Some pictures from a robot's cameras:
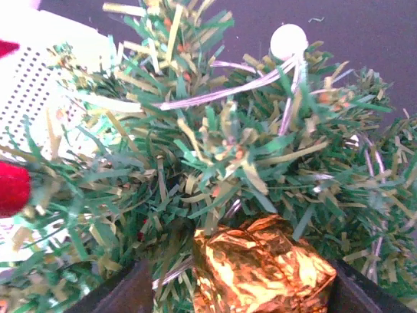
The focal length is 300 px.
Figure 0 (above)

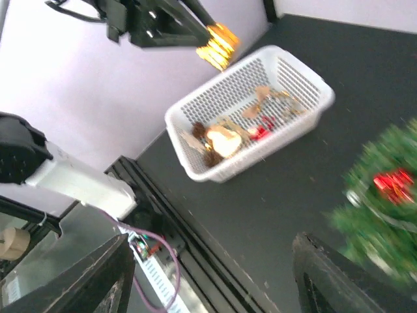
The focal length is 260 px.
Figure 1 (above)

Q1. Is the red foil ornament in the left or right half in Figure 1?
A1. Right.

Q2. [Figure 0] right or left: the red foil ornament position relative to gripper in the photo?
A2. Left.

